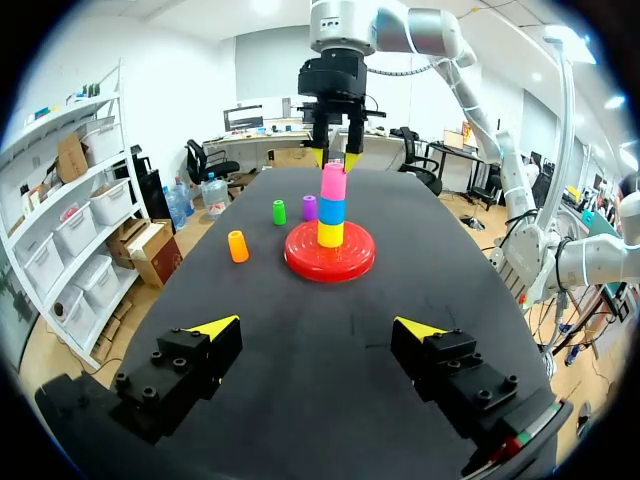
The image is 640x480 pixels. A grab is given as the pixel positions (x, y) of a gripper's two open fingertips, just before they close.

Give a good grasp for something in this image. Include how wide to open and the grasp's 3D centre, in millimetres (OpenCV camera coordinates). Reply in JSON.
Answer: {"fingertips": [[225, 252], [251, 245]], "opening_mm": 52, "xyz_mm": [-163, 9, 373]}

